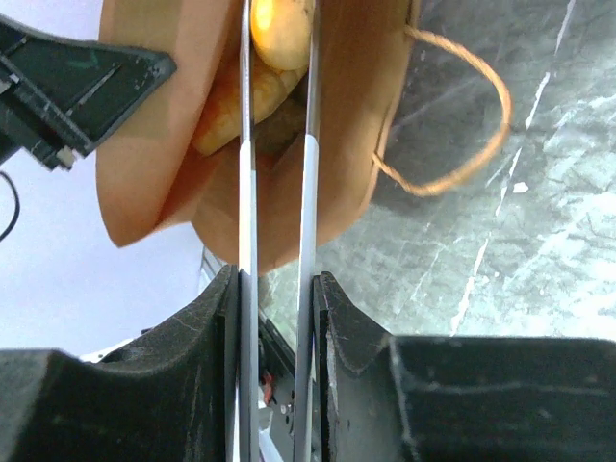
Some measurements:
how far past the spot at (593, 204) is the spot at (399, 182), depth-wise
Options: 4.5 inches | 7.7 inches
4.5 inches

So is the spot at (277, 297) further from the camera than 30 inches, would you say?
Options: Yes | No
No

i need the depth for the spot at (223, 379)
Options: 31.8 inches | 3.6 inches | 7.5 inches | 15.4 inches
3.6 inches

